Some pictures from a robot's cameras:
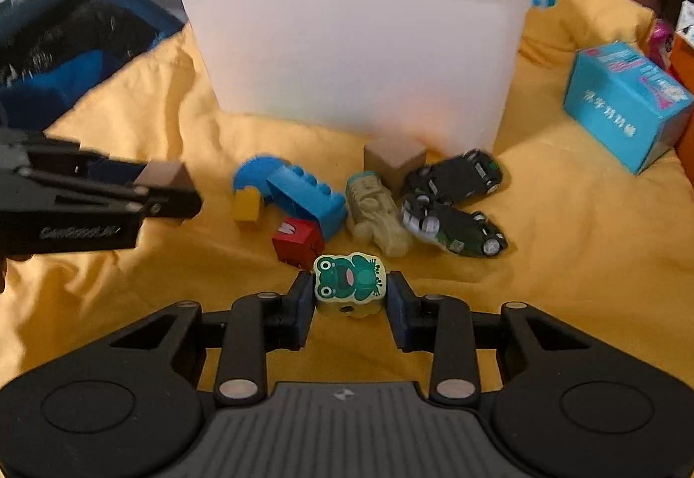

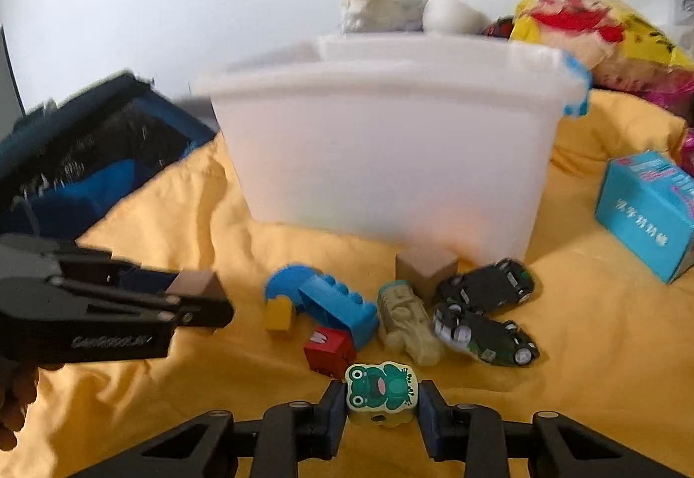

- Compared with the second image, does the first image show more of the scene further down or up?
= down
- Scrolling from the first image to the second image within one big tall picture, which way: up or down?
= up
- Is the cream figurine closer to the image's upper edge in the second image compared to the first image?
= no
